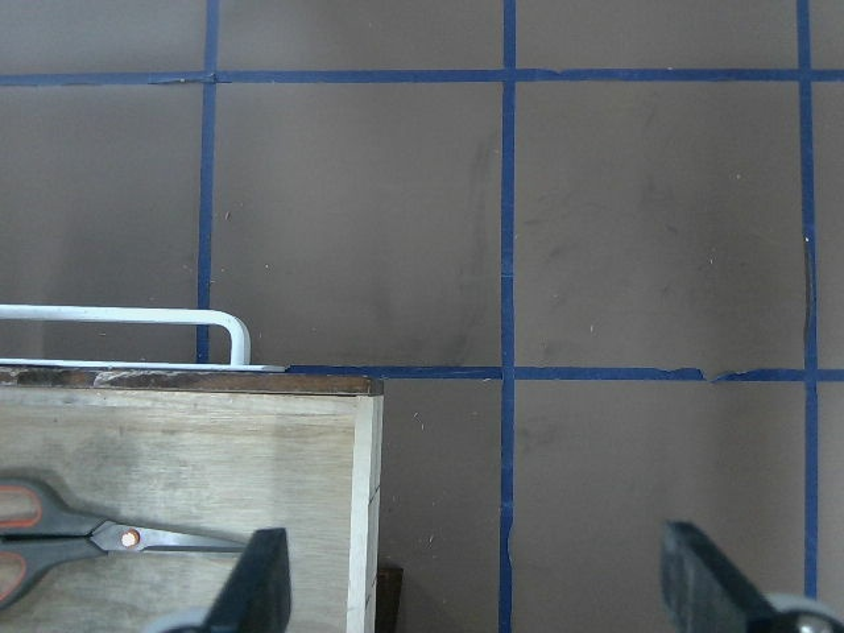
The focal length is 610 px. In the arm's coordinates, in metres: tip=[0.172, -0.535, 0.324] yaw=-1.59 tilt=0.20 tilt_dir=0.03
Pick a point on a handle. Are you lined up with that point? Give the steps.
Handle: at (172, 317)
Spot straight below the gripper: (449, 430)
Gap right in the image ≈ -0.154 m
Gap up in the image ≈ 0.079 m
Image right, in the arm's axes = (cos(yaw), sin(yaw)) = (cos(-1.59), sin(-1.59)) = (-0.019, -1.000)
Image up, in the arm's axes = (-sin(yaw), cos(yaw)) = (1.000, -0.019)
Move = gap right × image right + gap up × image up = -0.154 × (-0.019, -1.000) + 0.079 × (1.000, -0.019) = (0.082, 0.152) m
Goal = tip + move = (0.172, -0.535) + (0.082, 0.152) = (0.254, -0.383) m
Length of the move = √(0.082² + 0.152²) = 0.173 m
Lined up (within 0.02 m)? 0.173 ≥ 0.02, so no
